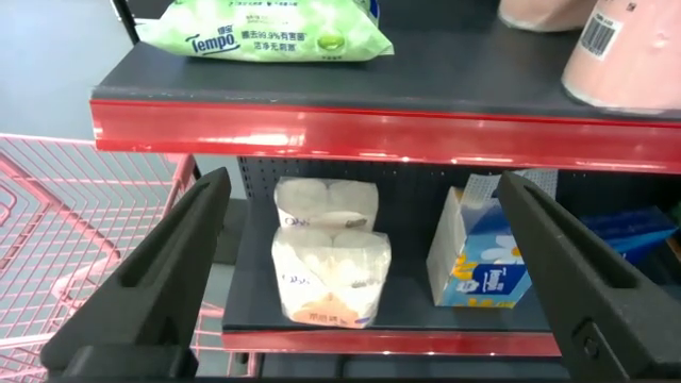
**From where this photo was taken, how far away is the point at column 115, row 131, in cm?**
27.7

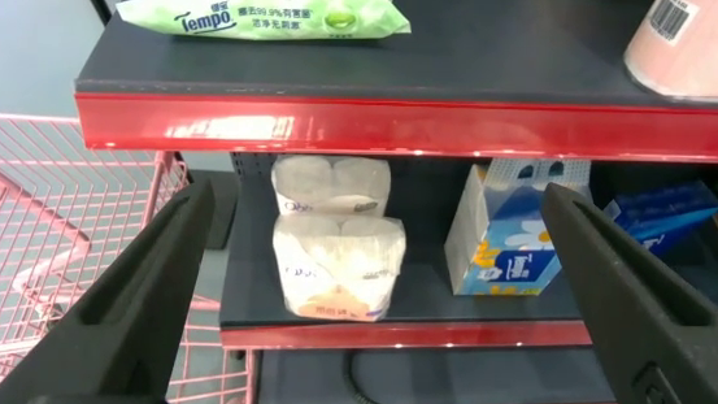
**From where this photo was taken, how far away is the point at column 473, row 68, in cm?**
32.9

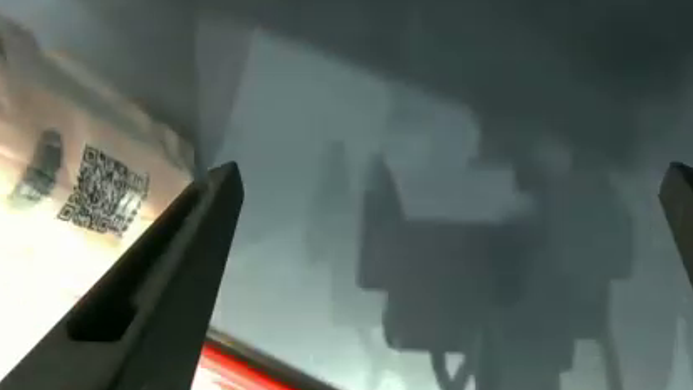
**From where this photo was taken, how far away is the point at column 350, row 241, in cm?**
23.8

